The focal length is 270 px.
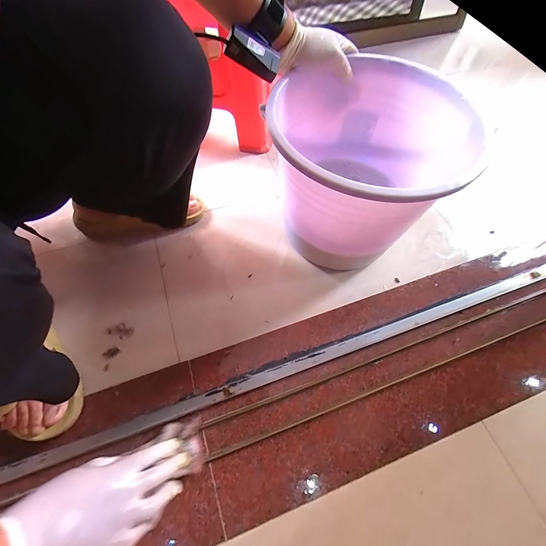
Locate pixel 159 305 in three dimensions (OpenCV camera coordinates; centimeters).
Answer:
(-20.2, 5.8, 48.3)

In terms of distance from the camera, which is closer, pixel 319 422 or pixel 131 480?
pixel 131 480

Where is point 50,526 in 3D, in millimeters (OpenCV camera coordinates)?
(-196, 224, 238)

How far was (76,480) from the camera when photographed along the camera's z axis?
27.6 cm

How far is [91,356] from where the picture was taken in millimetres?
440

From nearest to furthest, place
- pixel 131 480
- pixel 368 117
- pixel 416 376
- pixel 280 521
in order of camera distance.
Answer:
pixel 131 480 < pixel 280 521 < pixel 416 376 < pixel 368 117

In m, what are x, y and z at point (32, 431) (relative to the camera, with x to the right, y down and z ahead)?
(-0.317, 0.209, 0.356)

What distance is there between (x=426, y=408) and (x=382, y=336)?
116 mm

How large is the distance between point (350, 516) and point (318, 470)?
0.192 ft

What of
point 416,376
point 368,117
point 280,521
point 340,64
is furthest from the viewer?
point 368,117

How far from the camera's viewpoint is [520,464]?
37.6cm

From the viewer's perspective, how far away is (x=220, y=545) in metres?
0.327

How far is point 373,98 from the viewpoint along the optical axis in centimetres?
45.5

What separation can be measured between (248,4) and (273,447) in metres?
0.558

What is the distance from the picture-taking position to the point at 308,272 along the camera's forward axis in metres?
0.521

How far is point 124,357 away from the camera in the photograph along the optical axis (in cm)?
44.1

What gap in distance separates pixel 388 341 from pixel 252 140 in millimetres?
545

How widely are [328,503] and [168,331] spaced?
0.337 meters

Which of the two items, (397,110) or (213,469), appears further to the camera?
(397,110)

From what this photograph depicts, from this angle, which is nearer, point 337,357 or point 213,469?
point 213,469

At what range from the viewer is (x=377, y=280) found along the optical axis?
514mm

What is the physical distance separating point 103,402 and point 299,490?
300 mm

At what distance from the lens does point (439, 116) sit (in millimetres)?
388
